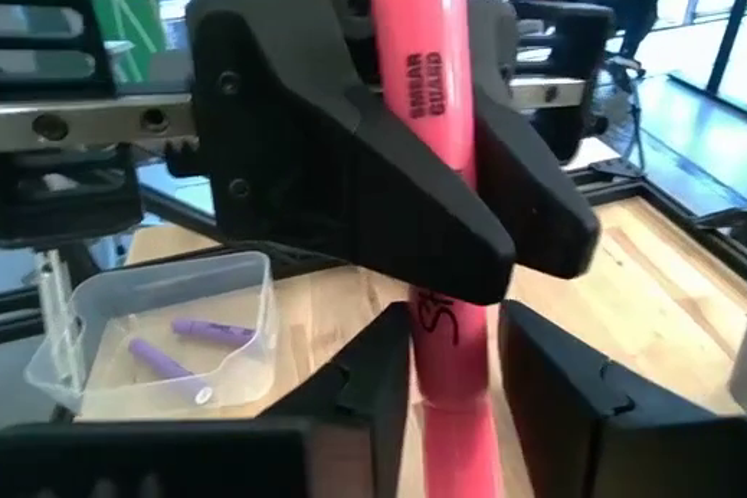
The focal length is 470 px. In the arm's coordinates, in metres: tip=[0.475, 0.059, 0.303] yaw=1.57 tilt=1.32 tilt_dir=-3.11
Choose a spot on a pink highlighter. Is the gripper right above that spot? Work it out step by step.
Pink highlighter: pixel (416, 6)
Going straight down, the gripper lands at: (460, 319)
Gap right in the picture ≈ -0.002 m
Gap up in the picture ≈ 0.012 m
Picture right, in the arm's axes = (cos(yaw), sin(yaw)) = (cos(1.57), sin(1.57)) = (0.001, 1.000)
Picture up, in the arm's axes = (-sin(yaw), cos(yaw)) = (-1.000, 0.001)
Move = gap right × picture right + gap up × picture up = -0.002 × (0.001, 1.000) + 0.012 × (-1.000, 0.001) = (-0.012, -0.002) m
New position = tip + move = (0.475, 0.059) + (-0.012, -0.002) = (0.463, 0.057) m
Length of the move = √((-0.012)² + (-0.002)²) = 0.012 m
Lined up (within 0.02 m)? 0.012 < 0.02, so yes
